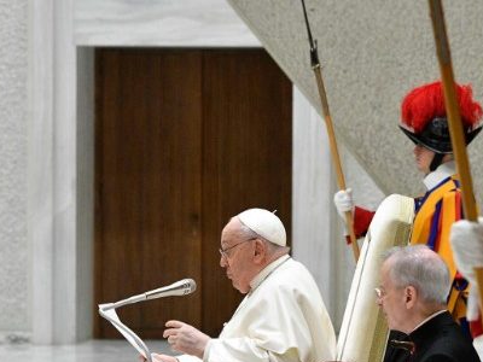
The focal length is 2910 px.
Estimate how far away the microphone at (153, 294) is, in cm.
732.0
